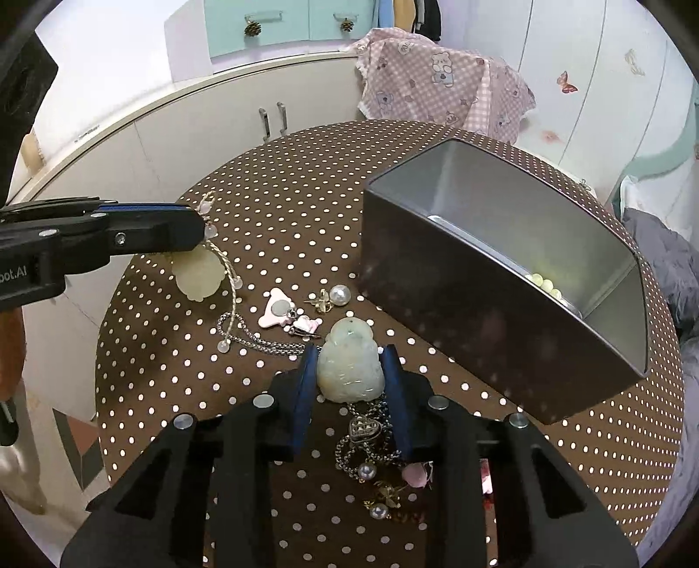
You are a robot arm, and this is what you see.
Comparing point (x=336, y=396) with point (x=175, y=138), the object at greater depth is point (x=175, y=138).
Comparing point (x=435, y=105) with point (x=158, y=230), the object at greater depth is point (x=435, y=105).
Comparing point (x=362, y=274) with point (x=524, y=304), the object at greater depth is point (x=362, y=274).
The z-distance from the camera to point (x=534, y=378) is 9.4 cm.
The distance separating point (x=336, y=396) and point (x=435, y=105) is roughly 97.2 cm.
